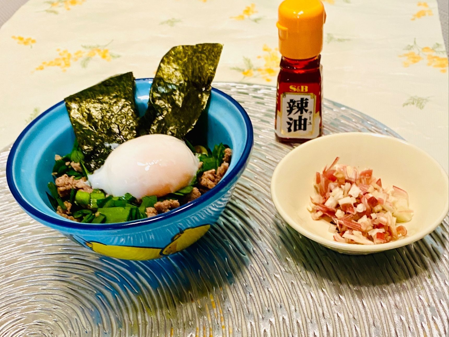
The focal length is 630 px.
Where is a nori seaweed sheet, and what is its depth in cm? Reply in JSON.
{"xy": [104, 117], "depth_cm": 45.2}
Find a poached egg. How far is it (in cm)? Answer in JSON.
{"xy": [147, 167], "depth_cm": 40.2}
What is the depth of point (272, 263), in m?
0.409
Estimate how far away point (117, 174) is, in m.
0.407
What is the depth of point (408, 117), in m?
0.529
